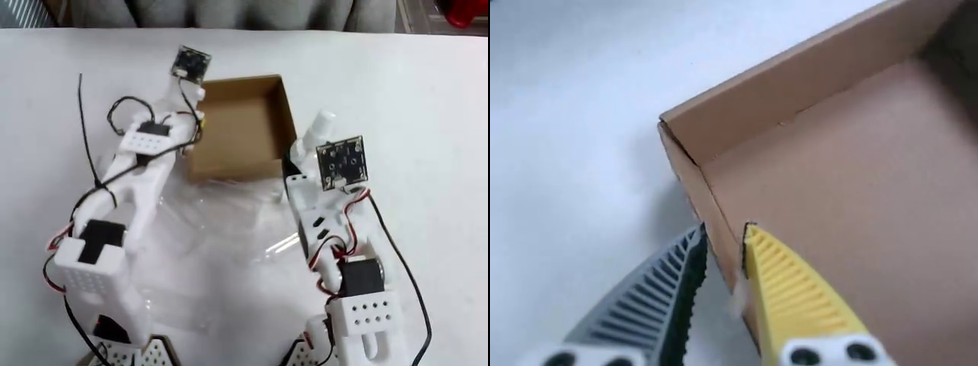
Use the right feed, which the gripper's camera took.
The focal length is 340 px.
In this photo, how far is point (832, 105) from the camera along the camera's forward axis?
0.19 metres

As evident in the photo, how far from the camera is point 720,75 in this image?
0.20m

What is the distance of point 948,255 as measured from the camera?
0.17 meters

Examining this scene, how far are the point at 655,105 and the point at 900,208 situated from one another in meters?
0.15

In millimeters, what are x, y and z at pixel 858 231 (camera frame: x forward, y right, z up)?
(174, 62, -24)

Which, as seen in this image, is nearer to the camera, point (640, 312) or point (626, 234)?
point (640, 312)

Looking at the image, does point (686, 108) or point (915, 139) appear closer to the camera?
point (686, 108)

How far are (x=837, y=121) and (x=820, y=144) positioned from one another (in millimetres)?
17

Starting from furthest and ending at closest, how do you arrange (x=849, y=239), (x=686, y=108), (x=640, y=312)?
(x=849, y=239) → (x=686, y=108) → (x=640, y=312)

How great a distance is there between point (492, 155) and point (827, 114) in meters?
0.21

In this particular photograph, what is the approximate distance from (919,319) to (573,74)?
0.794 ft

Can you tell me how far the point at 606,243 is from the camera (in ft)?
0.62

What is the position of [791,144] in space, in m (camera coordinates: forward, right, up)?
(0.191, 0.032, 0.023)

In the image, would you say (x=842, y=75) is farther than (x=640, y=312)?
Yes

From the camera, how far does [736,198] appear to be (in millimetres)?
178

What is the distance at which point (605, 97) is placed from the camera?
216mm

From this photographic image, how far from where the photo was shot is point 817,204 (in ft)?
0.59

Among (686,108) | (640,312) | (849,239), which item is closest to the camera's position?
(640,312)

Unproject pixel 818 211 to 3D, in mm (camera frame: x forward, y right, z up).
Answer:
(180, 44, -14)

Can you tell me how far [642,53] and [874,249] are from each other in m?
0.18

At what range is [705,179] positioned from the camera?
176 millimetres

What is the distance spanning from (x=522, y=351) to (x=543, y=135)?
0.12 metres

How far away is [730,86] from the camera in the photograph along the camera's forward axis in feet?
0.45
